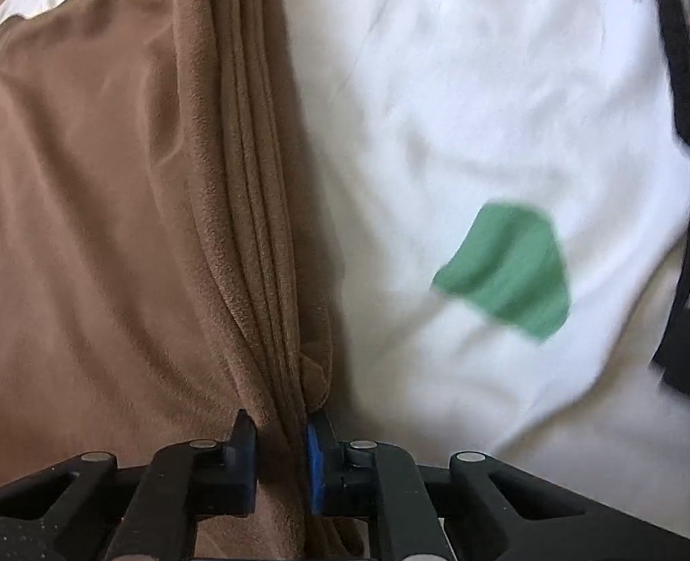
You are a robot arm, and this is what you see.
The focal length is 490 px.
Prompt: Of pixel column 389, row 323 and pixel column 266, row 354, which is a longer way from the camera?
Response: pixel column 389, row 323

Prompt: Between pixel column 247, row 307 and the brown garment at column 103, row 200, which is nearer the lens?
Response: pixel column 247, row 307

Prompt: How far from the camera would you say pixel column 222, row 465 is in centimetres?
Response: 10.3 centimeters

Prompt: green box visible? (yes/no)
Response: no

